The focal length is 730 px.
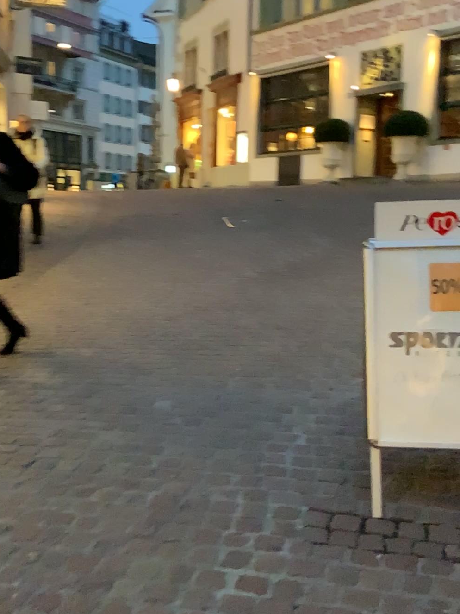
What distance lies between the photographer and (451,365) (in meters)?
2.61

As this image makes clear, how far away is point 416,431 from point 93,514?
1.20 meters

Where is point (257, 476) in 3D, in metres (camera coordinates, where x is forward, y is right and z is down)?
(2.92, 0.11, 0.67)

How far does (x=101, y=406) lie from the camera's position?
372 centimetres

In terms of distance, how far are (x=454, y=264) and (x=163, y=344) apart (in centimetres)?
251

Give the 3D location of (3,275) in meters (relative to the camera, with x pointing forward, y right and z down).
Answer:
(4.39, -1.37, -0.19)

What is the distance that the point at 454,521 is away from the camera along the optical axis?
2543 millimetres

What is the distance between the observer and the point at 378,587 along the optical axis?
219 cm

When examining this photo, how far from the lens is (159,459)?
10.2 feet

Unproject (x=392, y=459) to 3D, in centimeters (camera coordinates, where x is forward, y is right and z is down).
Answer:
(290, 63, 59)

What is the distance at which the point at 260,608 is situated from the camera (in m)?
2.11

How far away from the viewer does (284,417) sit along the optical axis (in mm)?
3486

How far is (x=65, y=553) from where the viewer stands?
2.43 m

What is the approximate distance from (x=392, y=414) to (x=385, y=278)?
1.60 ft

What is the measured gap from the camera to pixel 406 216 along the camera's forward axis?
2.70 meters

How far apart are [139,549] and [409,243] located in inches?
56.2
